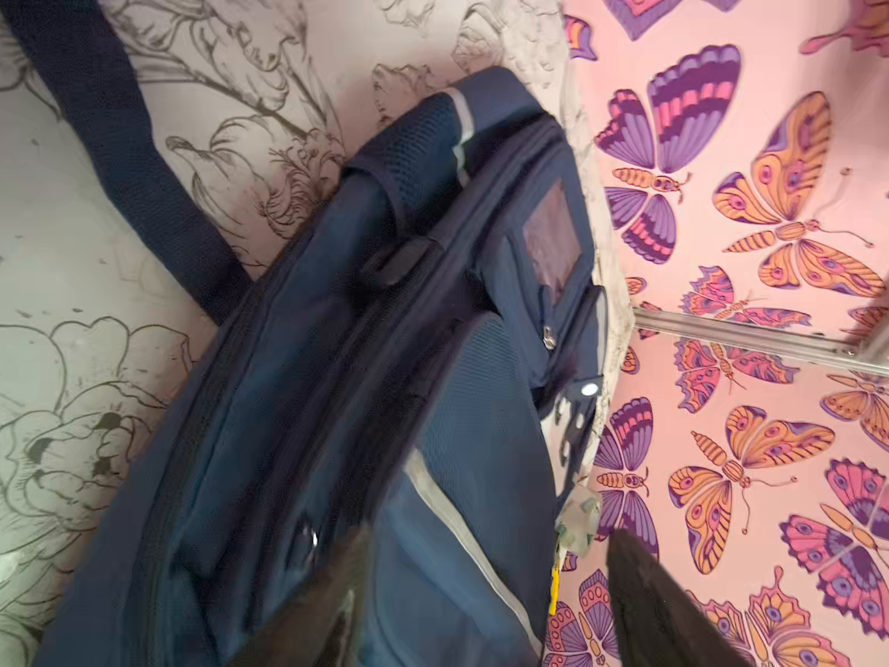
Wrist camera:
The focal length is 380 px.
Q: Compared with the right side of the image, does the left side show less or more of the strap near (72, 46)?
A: More.
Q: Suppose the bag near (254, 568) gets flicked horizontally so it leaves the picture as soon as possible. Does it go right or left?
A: Left.
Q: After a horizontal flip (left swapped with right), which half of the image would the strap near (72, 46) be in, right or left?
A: Right.
